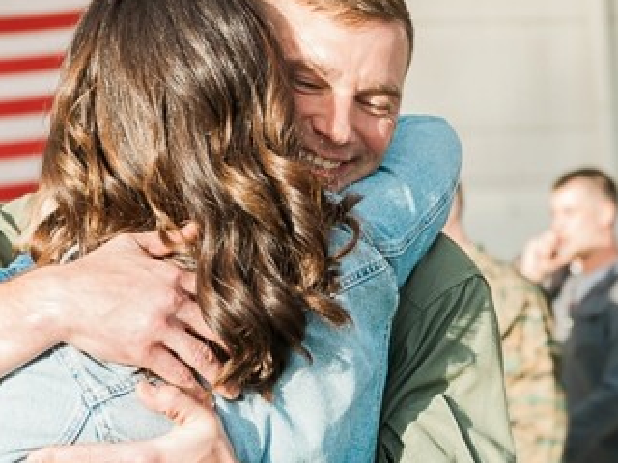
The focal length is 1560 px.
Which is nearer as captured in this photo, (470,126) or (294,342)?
(294,342)

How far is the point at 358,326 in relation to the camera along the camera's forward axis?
4.89 ft

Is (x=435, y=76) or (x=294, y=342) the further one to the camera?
(x=435, y=76)

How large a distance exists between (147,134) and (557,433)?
316 centimetres

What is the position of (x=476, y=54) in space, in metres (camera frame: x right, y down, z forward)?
(1.64, -1.74, 15.23)

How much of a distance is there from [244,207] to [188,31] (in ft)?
0.54

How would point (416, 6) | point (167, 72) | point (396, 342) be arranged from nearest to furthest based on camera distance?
point (167, 72) → point (396, 342) → point (416, 6)

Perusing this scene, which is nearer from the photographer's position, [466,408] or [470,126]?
[466,408]

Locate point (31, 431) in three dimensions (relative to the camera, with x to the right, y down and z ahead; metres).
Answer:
(-0.25, 0.18, 1.42)

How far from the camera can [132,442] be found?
1.43 meters

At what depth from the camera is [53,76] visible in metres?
11.8

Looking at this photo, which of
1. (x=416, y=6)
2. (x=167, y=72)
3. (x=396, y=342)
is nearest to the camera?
(x=167, y=72)

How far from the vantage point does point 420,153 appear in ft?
5.49

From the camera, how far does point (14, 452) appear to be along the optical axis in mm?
1421

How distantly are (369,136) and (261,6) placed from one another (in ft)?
0.59

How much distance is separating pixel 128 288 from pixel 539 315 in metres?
3.10

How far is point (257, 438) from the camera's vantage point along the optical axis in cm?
149

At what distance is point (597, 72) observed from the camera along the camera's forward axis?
50.1 feet

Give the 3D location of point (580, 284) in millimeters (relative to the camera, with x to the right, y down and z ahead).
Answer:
(886, 172, 5103)

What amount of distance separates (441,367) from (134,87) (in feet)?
1.50

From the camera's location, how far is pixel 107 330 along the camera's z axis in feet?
4.53

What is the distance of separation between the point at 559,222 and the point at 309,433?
145 inches

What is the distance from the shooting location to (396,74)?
165 cm
